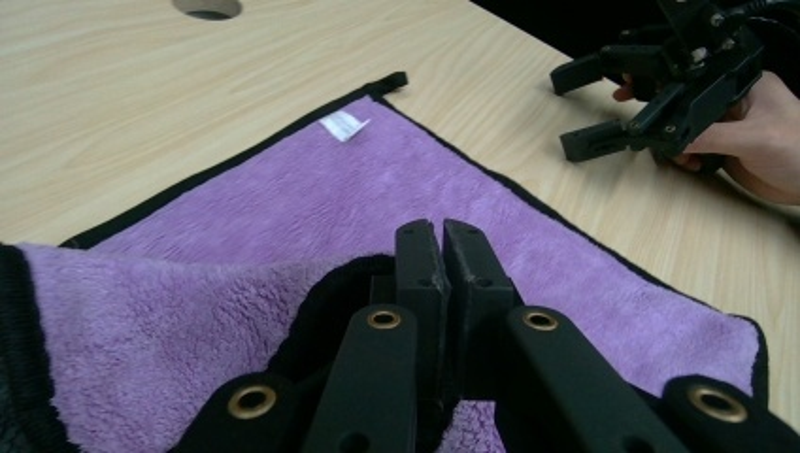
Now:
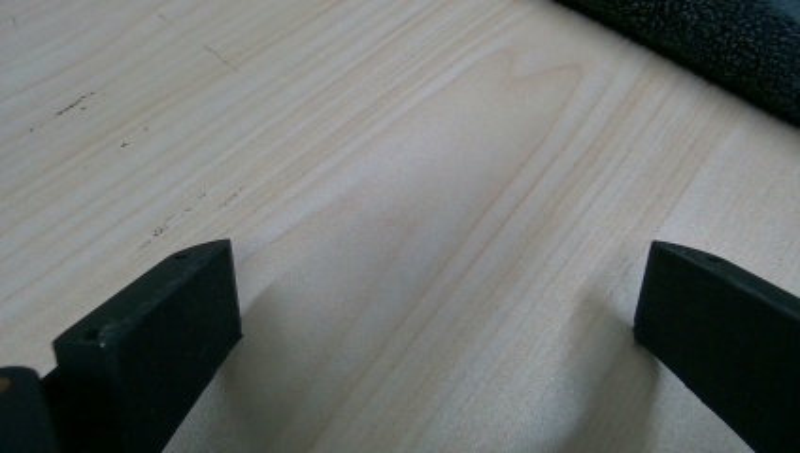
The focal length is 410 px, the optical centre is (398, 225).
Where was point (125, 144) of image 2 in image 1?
out of view
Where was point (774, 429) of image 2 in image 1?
on the gripper
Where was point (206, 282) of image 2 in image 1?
on the gripper
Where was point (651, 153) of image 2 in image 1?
out of view
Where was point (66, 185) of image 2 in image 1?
out of view
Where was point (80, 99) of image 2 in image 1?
out of view
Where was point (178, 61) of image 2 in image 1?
out of view
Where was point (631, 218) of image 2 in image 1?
out of view
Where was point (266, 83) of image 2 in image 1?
out of view
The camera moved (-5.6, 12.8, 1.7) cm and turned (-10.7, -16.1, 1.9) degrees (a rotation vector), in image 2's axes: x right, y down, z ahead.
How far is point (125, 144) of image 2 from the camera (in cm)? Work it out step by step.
Match in image 1: out of view, so can't triangulate
Estimated depth ≈ 12.1 cm
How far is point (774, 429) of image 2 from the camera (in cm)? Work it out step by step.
Match in image 1: it moves with the camera, so can't triangulate
Estimated depth ≈ 5.9 cm
